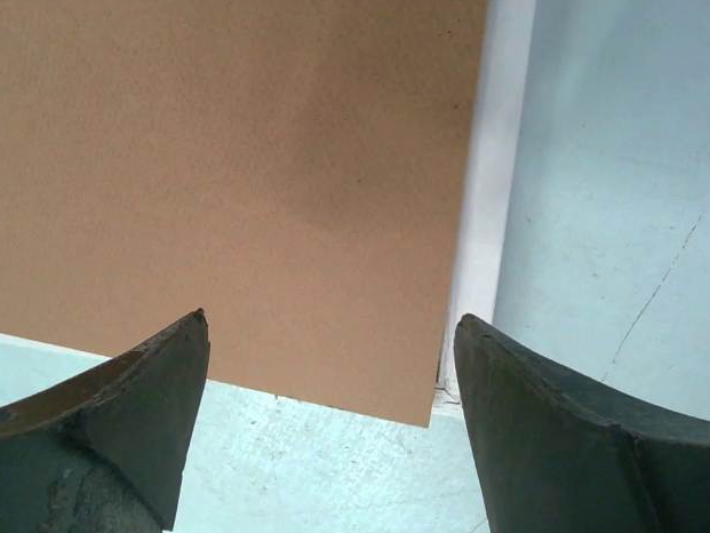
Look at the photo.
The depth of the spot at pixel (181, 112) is 7in.
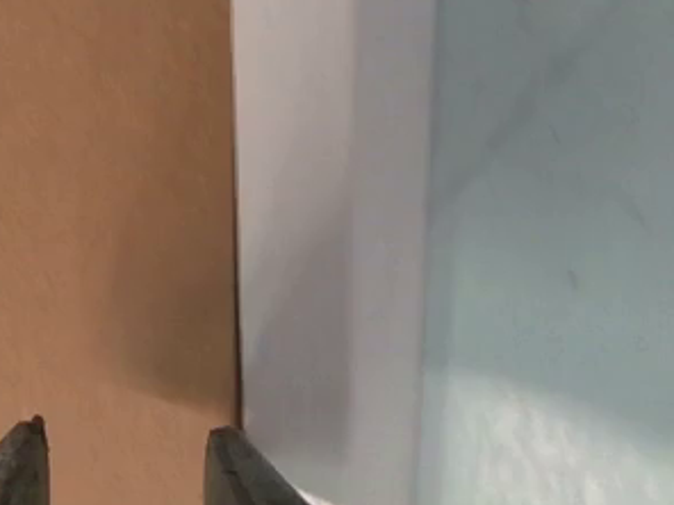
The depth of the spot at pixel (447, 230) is 6in.
